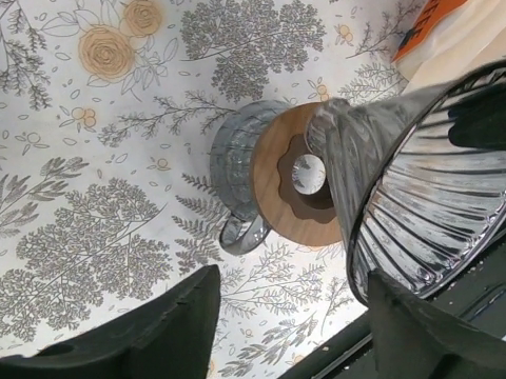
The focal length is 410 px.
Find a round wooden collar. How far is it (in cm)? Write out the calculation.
Location: (317, 230)
Opposite edges: (280, 114), (301, 243)
Span in pixels = sqrt((301 - 280)**2 + (243 - 114)**2) = 131 px
Actual span ~ 8.8 cm
Distance = focal length * actual span / span in pixels = 410 * 8.8 / 131 = 27.5 cm
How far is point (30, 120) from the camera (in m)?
0.304
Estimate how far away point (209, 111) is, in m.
0.354
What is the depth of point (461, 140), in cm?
17.9
